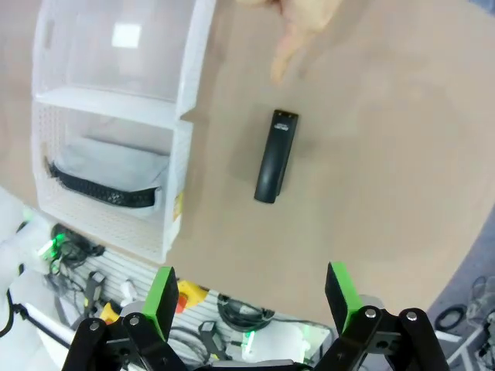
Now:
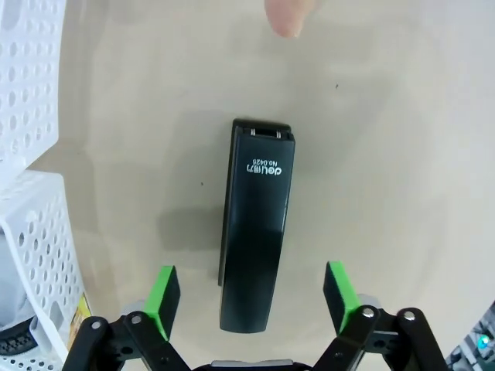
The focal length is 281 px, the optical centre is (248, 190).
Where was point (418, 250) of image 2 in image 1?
[370, 197]
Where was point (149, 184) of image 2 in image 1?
[234, 134]
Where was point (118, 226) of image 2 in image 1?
[214, 152]
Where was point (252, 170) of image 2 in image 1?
[276, 128]
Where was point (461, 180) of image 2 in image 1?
[397, 158]
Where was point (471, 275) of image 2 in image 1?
[420, 235]
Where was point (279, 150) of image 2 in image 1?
[288, 122]
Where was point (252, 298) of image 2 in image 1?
[269, 184]
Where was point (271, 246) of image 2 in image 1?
[280, 160]
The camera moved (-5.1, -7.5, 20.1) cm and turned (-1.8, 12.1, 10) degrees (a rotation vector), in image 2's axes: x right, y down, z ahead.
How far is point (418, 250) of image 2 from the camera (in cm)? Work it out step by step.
In image 1: (370, 197)
Lens distortion: too large to triangulate
Depth by eye ≈ 20.2 cm
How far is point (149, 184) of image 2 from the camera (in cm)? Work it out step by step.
In image 1: (234, 134)
Lens distortion: small
Without the rotation = (234, 134) rotated by (1.8, -12.1, -10) degrees = (162, 131)
Shift in y = 131 − 184 = -53 px
Pixels from centre = 131 − 190 = -59 px
Depth = (focal length × move down − pixels from centre × move ahead) / shift = (281 × (-7.5) − (-59) × 20.1) / (-53) = (-2107.5 − (-1185.9)) / (-53) = -921.6 / (-53) = 17.4 cm
